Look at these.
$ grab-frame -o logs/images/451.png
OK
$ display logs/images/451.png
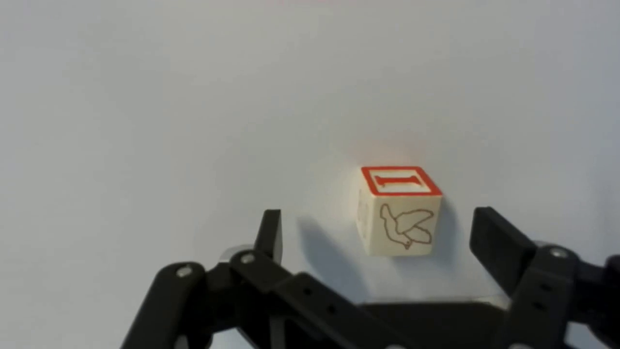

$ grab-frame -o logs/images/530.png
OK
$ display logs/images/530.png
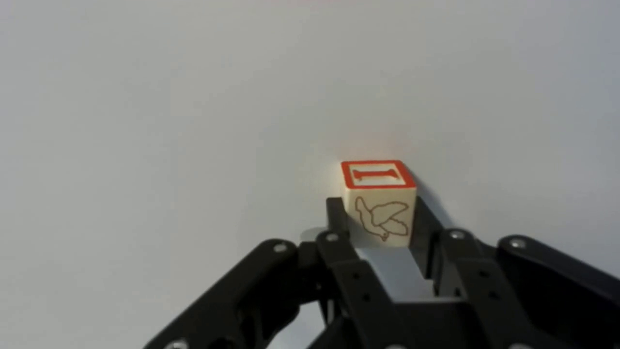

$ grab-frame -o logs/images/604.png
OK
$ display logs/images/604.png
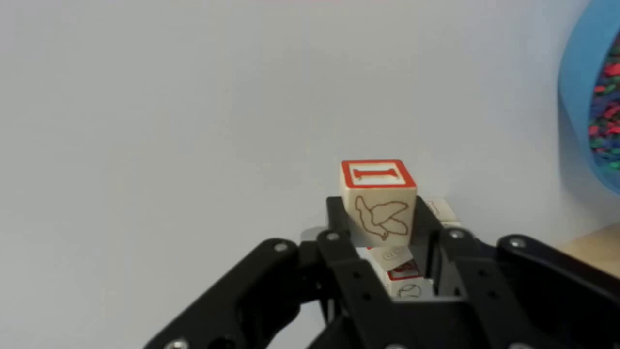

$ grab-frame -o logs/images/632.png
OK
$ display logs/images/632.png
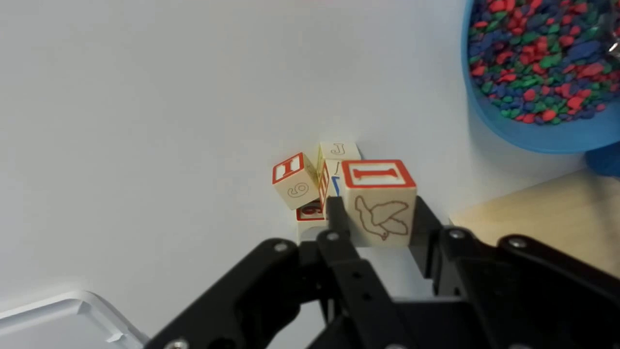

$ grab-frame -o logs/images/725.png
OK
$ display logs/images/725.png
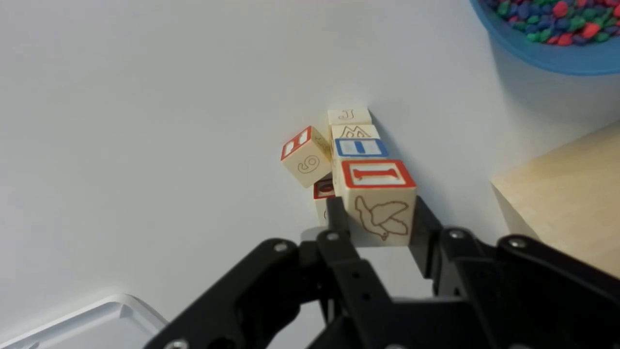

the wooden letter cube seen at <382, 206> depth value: 15.5 cm.
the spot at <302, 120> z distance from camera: 27.5 cm.
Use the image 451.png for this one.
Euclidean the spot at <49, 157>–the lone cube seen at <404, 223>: 15.4 cm.
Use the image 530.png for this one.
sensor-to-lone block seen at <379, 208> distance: 14.8 cm.
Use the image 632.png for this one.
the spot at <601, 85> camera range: 24.0 cm.
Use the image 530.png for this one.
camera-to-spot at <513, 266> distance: 11.5 cm.
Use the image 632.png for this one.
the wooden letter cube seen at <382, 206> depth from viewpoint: 15.3 cm.
